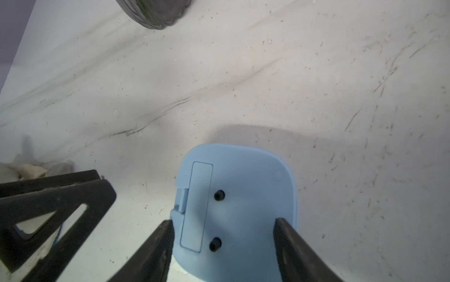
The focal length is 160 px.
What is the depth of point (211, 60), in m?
0.178
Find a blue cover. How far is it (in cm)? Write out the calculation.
Location: (246, 171)
Edge pixels: (172, 209), (297, 219)
Apparent size = sqrt((297 - 172)**2 + (219 - 209)**2) = 125 px
Physical size ~ 9.0 cm
Depth = focal length * physical size / apparent size = 160 * 9.0 / 125 = 11.5 cm
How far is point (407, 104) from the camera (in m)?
0.120
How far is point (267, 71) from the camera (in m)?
0.156
